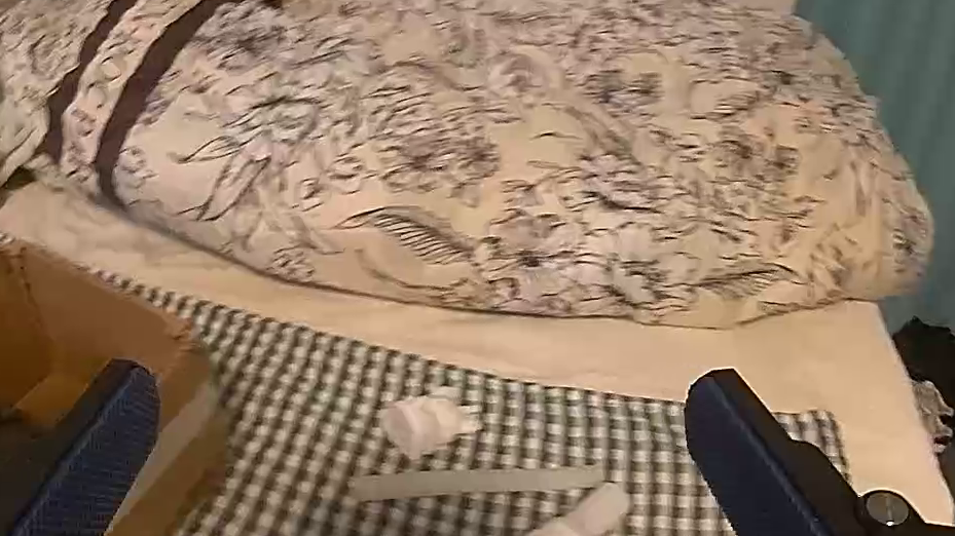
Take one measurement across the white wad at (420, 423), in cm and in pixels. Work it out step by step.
Physical span: about 7.1 cm
Edges: (386, 437), (467, 405)
Apparent span = sqrt((467 - 386)^2 + (437 - 405)^2) = 87 px
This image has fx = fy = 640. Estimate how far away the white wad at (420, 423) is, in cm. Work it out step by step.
Distance from the camera = focal length * physical span / apparent span = 640 * 7.1 / 87 = 52.2 cm
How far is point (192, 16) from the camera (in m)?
0.700
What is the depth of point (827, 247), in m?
0.608
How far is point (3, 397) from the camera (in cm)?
45.8
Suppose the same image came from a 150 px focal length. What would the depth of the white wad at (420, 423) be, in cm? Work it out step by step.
Distance from the camera = focal length * physical span / apparent span = 150 * 7.1 / 87 = 12.2 cm
